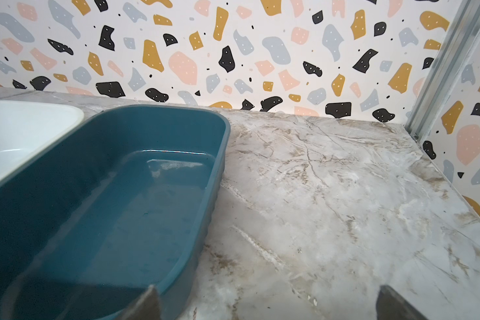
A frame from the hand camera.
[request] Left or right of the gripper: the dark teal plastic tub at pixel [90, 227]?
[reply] left
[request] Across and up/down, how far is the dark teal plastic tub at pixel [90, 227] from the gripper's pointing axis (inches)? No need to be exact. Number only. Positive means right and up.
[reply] -7, -2
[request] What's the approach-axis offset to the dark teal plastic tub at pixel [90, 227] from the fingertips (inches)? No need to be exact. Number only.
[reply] 4
